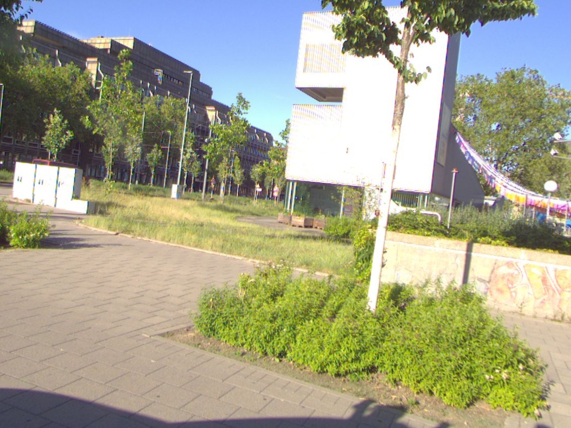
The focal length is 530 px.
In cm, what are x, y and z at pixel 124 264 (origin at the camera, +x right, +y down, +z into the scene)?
(-251, 75, 803)

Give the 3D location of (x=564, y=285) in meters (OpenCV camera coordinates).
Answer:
(3.99, 0.99, 8.10)

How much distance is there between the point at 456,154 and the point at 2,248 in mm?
36488

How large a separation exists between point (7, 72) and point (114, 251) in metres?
3.45

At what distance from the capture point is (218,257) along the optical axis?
1015 centimetres

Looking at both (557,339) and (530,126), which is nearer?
(557,339)

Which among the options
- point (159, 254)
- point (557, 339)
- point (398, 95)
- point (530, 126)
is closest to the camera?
point (398, 95)

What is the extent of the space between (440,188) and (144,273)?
30.1 metres

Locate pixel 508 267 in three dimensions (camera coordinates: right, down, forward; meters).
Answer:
(3.34, 0.77, 8.42)

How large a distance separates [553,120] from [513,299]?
68.4 m

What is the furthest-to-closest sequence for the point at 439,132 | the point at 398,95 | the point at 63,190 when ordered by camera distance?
the point at 439,132
the point at 63,190
the point at 398,95

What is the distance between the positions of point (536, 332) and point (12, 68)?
29.5ft

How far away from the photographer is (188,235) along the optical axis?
11.6 m

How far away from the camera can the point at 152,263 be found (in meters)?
8.42

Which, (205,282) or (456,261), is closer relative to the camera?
(205,282)

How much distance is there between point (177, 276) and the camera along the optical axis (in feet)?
25.0

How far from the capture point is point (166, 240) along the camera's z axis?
1129cm

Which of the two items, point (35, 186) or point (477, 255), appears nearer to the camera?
point (477, 255)

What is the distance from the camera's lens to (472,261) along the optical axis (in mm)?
8606

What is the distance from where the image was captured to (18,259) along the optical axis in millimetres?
7265

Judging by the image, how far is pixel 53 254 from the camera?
8077 millimetres

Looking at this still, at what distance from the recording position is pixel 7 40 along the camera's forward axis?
27.8ft

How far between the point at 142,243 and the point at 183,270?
287 centimetres
